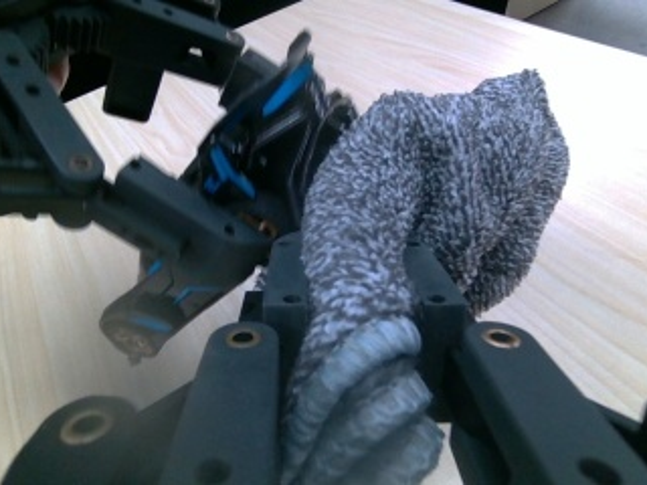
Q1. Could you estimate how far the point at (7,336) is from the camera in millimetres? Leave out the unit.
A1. 271

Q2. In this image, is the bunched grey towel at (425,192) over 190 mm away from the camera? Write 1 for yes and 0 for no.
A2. 0

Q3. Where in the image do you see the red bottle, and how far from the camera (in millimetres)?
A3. Not in view.

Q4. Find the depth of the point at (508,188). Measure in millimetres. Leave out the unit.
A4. 102

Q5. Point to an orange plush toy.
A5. Not found.

